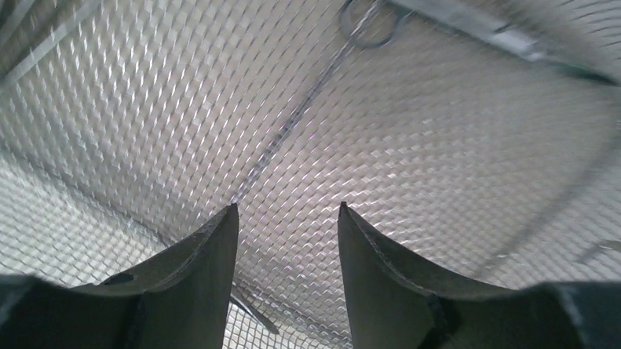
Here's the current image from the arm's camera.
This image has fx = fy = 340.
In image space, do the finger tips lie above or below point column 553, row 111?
below
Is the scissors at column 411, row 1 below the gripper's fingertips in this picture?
no
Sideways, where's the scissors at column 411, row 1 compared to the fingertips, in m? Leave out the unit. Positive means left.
-0.057
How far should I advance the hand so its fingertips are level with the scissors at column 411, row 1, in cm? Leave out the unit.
7.9
